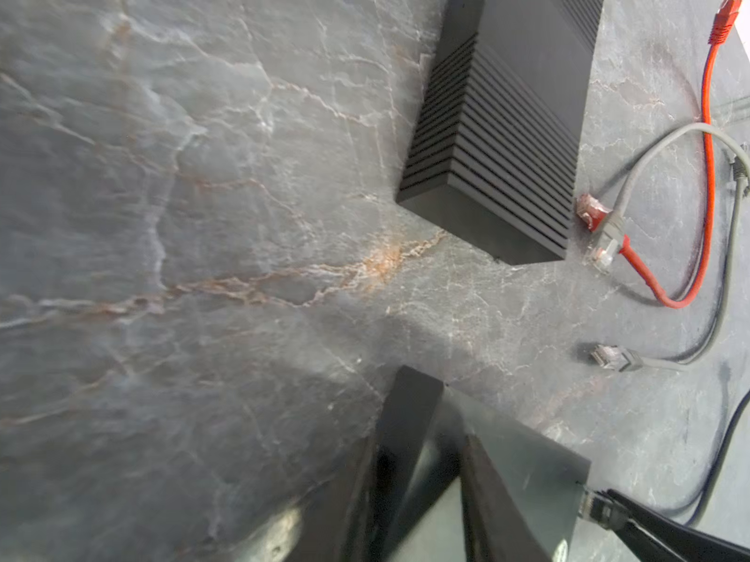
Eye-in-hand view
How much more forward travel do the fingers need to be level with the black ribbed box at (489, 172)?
Approx. 4.4 centimetres.
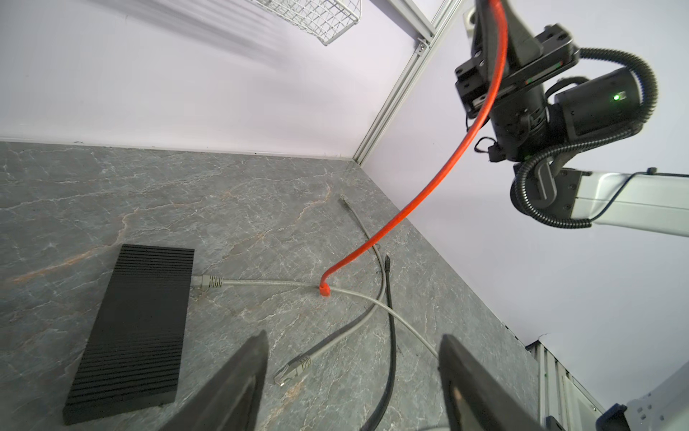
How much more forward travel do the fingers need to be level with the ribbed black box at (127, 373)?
Approx. 6.0 centimetres.
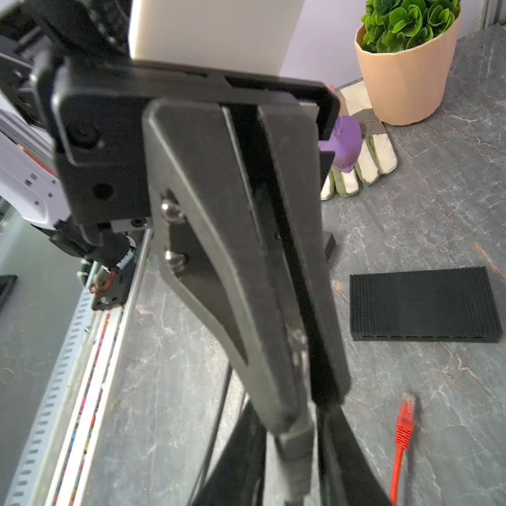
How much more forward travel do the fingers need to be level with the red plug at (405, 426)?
Approx. 10.0 centimetres.
